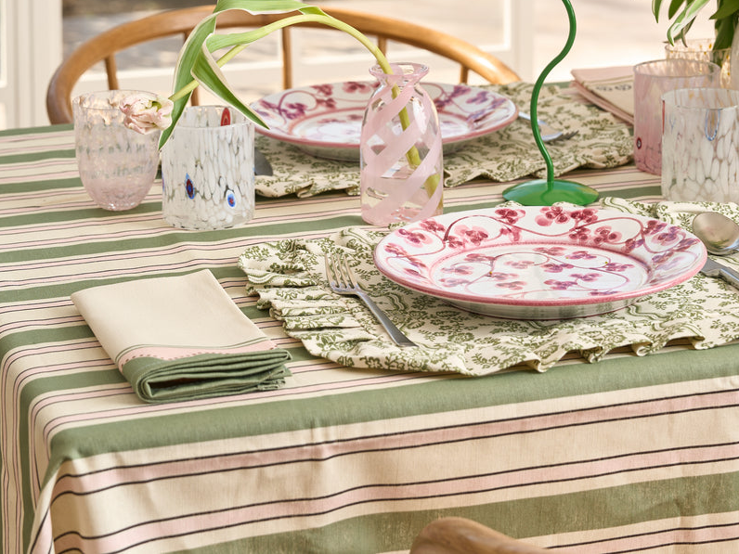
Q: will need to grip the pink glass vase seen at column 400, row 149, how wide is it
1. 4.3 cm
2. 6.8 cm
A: 2
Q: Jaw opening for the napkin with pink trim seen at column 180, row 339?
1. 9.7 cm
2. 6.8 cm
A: 1
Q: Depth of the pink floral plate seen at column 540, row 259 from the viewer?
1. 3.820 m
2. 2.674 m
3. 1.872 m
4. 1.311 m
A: 3
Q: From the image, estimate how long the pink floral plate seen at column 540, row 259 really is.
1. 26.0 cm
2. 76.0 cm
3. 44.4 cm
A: 1
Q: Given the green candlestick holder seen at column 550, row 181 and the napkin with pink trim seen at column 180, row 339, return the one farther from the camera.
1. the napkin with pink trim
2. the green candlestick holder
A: 2
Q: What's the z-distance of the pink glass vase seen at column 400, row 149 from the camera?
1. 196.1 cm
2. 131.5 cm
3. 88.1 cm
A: 1
